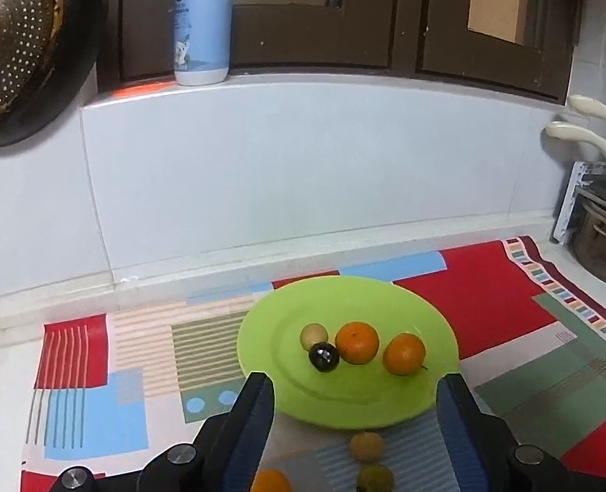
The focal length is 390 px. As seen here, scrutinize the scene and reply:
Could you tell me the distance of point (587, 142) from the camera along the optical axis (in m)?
0.466

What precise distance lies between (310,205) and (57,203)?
294 mm

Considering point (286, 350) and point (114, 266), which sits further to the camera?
point (114, 266)

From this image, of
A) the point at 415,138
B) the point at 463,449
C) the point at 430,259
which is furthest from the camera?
the point at 430,259

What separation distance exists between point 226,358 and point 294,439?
0.118 m

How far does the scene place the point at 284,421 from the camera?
303 mm

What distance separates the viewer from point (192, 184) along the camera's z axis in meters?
0.397

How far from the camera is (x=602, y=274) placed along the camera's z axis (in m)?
0.492

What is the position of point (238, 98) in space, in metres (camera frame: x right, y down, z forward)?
(-0.068, -0.150, 0.369)

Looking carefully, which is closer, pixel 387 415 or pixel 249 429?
pixel 249 429

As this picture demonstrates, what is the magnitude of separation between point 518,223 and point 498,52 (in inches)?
11.39

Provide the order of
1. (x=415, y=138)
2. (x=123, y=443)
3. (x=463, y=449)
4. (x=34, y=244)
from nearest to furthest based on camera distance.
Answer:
(x=463, y=449), (x=123, y=443), (x=34, y=244), (x=415, y=138)

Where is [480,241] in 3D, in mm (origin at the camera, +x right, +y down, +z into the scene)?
(274, -12, 550)

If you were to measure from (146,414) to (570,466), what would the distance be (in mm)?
385

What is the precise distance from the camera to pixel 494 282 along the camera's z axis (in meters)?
0.486

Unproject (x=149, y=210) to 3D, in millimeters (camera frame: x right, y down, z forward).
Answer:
(-167, -41, 393)

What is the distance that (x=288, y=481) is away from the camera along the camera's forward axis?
0.235 meters

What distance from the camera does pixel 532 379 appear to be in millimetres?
329

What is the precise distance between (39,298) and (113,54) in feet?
0.950

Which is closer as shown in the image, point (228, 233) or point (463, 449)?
point (463, 449)

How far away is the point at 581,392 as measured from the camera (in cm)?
30.3

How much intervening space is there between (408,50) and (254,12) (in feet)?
0.694

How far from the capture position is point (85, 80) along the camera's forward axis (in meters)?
0.302
